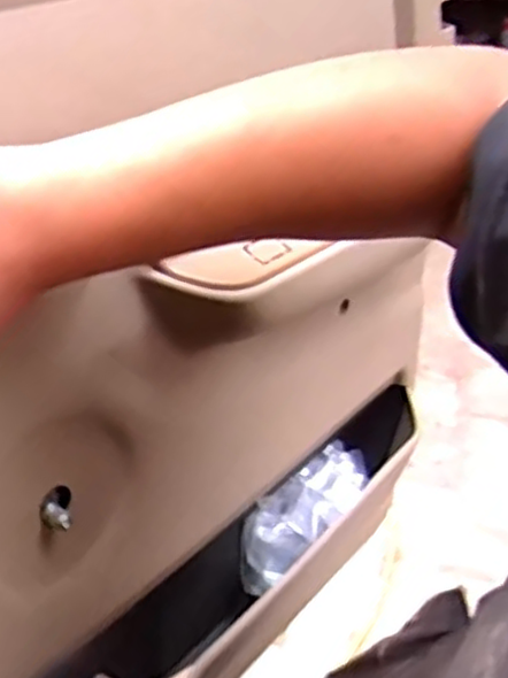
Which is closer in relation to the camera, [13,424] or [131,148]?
[131,148]

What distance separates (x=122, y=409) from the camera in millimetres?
489

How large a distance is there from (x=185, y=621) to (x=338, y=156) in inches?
18.29

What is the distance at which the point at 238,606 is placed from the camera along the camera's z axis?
0.703 meters

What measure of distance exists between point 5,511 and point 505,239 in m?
0.301

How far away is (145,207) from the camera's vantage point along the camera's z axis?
0.340m

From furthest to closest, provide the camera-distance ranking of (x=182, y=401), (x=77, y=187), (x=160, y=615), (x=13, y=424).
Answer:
1. (x=160, y=615)
2. (x=182, y=401)
3. (x=13, y=424)
4. (x=77, y=187)

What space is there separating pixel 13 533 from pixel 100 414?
86 mm

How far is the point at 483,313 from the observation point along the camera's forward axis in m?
0.373

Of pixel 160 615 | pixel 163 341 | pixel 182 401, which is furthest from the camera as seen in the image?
pixel 160 615

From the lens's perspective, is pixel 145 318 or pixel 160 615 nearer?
pixel 145 318

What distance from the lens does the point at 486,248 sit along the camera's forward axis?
352mm

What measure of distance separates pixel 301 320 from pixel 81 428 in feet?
0.780

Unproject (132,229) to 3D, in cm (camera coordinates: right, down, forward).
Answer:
(-5.4, -4.8, 34.4)

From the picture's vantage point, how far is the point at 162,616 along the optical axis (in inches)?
26.21

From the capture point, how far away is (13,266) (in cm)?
33.0

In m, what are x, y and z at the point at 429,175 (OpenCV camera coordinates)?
(0.075, -0.071, 0.354)

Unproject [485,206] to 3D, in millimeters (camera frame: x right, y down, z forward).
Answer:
(96, -56, 348)

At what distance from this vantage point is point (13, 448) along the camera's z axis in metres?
0.448

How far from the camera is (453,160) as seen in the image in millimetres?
351

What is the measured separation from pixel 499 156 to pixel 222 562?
45.8 cm

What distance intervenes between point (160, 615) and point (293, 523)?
0.142m
